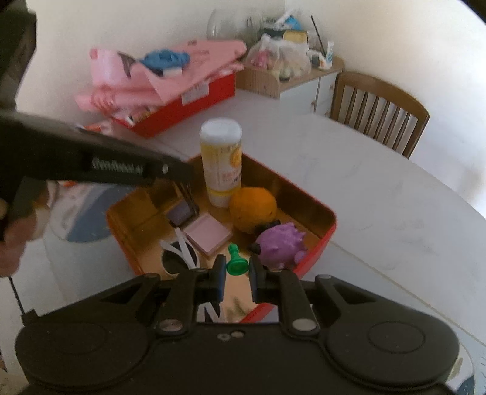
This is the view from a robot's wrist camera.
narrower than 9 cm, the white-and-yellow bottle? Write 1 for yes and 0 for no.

1

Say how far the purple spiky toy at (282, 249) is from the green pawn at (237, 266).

7.9 cm

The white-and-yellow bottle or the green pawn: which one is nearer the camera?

The green pawn

